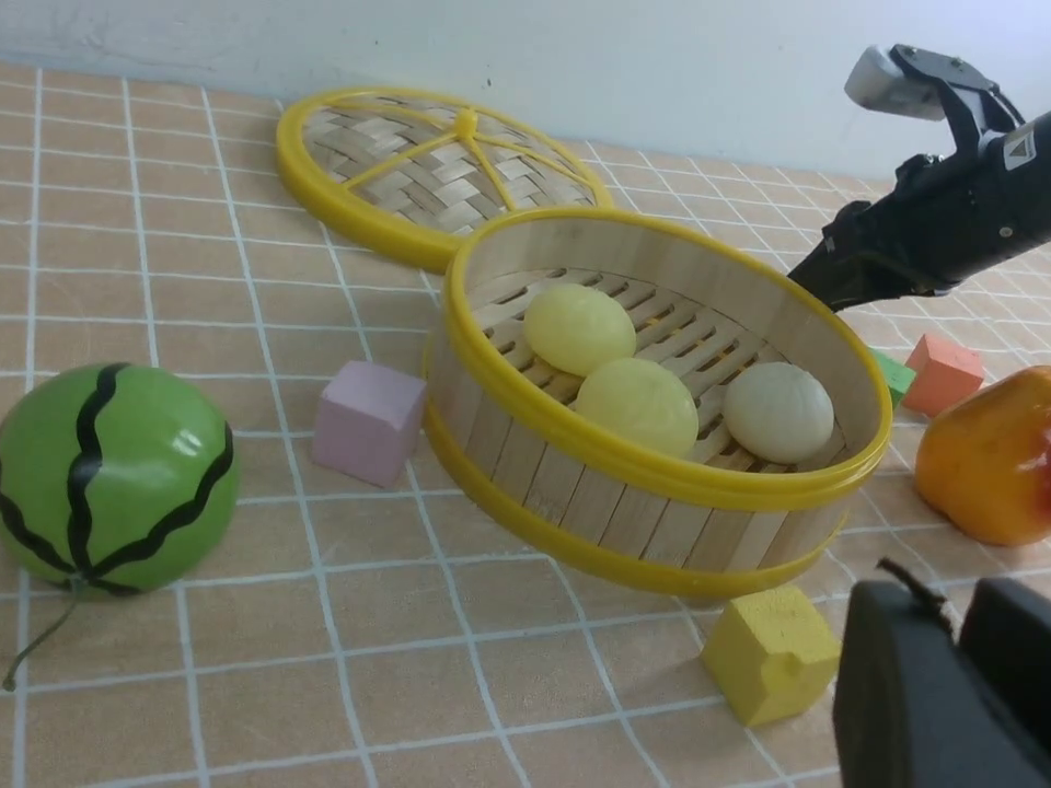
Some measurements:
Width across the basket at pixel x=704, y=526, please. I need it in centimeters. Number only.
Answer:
18.7
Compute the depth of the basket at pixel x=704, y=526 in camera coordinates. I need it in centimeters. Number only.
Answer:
39.2
